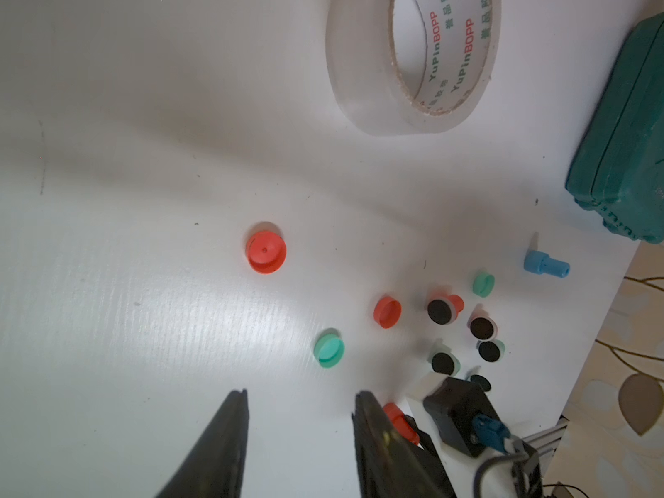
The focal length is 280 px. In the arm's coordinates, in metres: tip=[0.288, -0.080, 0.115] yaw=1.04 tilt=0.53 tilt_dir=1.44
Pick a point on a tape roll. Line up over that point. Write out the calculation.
Tape roll: pixel (387, 108)
Spot straight below the gripper: (227, 292)
Offset right in the picture ≈ 0.085 m
Offset up in the picture ≈ 0.104 m
Picture right, in the arm's axes = (cos(yaw), sin(yaw)) = (cos(1.04), sin(1.04)) = (0.506, 0.862)
Picture up, in the arm's axes = (-sin(yaw), cos(yaw)) = (-0.862, 0.506)
Move = offset right × picture right + offset up × picture up = 0.085 × (0.506, 0.862) + 0.104 × (-0.862, 0.506) = (-0.047, 0.126) m
New position = tip + move = (0.288, -0.080) + (-0.047, 0.126) = (0.241, 0.046) m
Length of the move = √((-0.047)² + 0.126²) = 0.134 m
Lined up before moving (within 0.02 m)? 0.134 ≥ 0.02, so no
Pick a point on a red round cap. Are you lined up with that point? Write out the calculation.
Red round cap: pixel (265, 250)
Spot straight below the gripper: (227, 292)
Offset right in the picture ≈ 0.026 m
Offset up in the picture ≈ 0.025 m
Picture right, in the arm's axes = (cos(yaw), sin(yaw)) = (cos(1.04), sin(1.04)) = (0.506, 0.862)
Picture up, in the arm's axes = (-sin(yaw), cos(yaw)) = (-0.862, 0.506)
Move = offset right × picture right + offset up × picture up = 0.026 × (0.506, 0.862) + 0.025 × (-0.862, 0.506) = (-0.008, 0.035) m
New position = tip + move = (0.288, -0.080) + (-0.008, 0.035) = (0.280, -0.045) m
Length of the move = √((-0.008)² + 0.035²) = 0.036 m
Lined up (within 0.02 m)? 0.036 ≥ 0.02, so no
